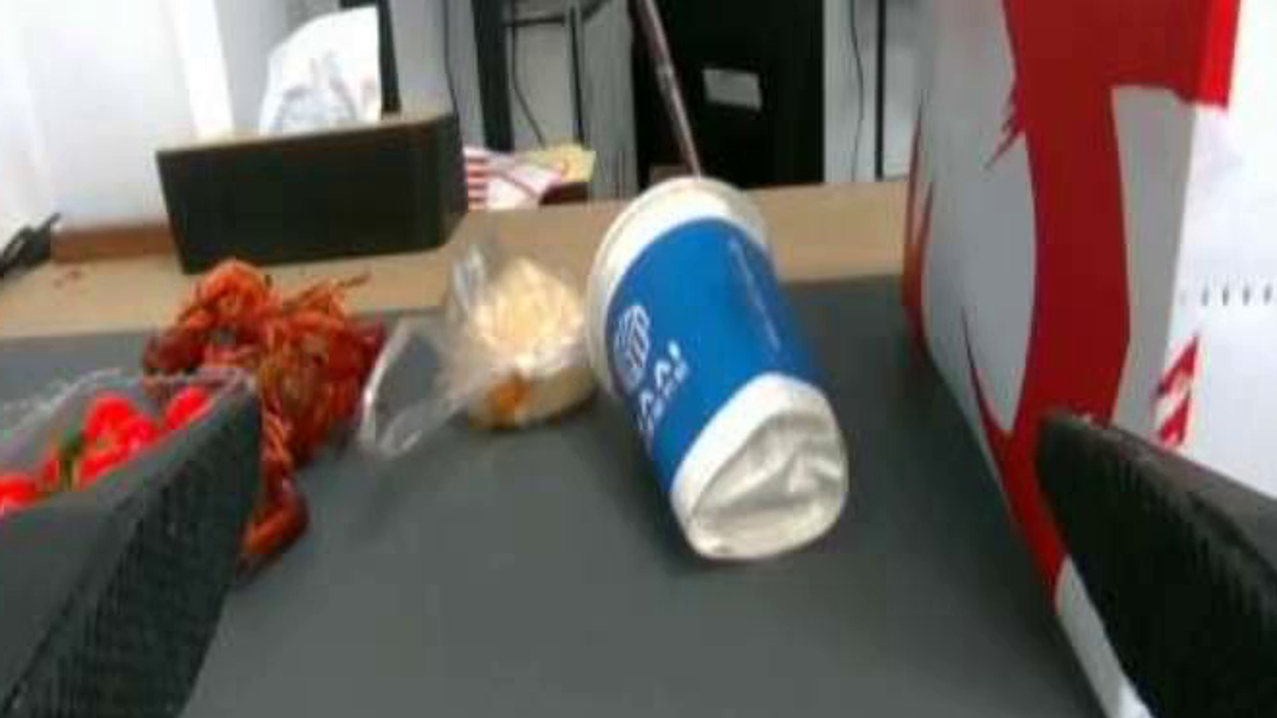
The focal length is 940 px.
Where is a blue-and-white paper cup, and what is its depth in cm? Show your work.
Position in the image: (693, 337)
Endpoints: (623, 404), (799, 339)
Span in pixels = √((799 − 623)² + (404 − 339)²) = 188 px
True span ≈ 7.3 cm
Distance from the camera = focal length × true span ÷ span in pixels = 940 × 7.3 ÷ 188 = 36.5 cm
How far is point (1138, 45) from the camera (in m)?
0.227
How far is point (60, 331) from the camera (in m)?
0.682
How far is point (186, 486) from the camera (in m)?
0.101
